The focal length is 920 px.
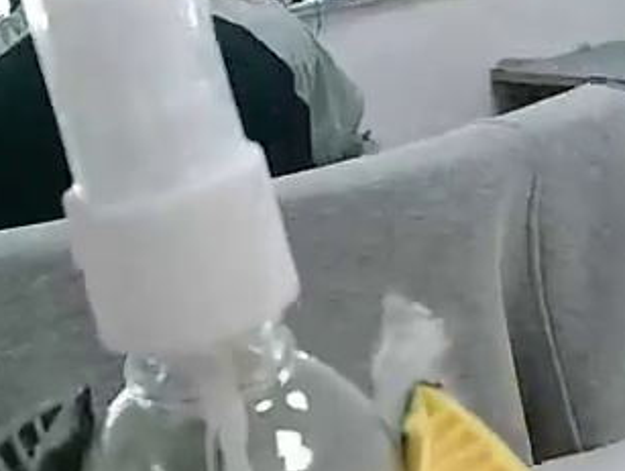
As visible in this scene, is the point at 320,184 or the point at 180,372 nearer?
the point at 180,372

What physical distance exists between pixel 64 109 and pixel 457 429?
2.52 inches

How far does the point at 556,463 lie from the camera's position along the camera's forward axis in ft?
1.77

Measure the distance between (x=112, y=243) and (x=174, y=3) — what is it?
25 millimetres

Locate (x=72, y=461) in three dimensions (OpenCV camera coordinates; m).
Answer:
(-0.030, 0.028, 0.112)

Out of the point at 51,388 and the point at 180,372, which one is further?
the point at 51,388

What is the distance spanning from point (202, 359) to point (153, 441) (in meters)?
0.01

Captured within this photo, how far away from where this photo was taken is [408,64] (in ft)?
7.81

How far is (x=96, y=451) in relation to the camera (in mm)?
112

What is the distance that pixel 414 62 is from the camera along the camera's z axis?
238.4 centimetres

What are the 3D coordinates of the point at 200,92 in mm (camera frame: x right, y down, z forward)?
(-11, -14, 92)

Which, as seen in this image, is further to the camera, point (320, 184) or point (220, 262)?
point (320, 184)

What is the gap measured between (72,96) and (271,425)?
4.3cm

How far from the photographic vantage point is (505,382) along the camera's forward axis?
1.747ft

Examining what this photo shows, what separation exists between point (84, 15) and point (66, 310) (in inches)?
15.16

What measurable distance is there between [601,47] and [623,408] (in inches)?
80.12

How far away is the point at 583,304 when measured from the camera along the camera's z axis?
0.54 m

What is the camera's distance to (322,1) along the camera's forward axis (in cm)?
228.4

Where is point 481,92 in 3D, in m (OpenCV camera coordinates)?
(0.427, -0.365, 2.444)

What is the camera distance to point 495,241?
516mm

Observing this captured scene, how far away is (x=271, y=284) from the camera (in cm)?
10.1
